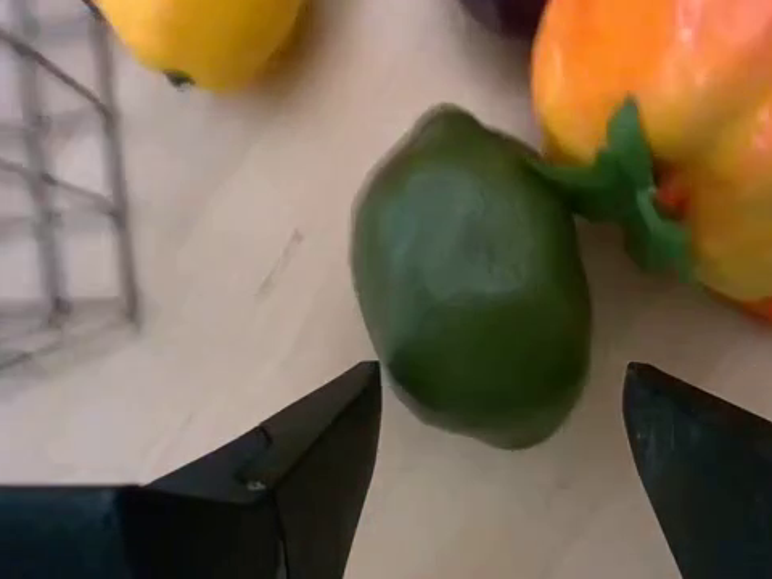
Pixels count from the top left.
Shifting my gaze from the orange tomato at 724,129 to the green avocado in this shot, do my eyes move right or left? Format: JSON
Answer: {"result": "left"}
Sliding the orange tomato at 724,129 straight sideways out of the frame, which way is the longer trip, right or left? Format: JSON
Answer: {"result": "left"}
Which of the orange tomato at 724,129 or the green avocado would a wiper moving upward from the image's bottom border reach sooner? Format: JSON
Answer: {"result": "the green avocado"}
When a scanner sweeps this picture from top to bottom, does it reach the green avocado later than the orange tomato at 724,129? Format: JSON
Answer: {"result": "yes"}
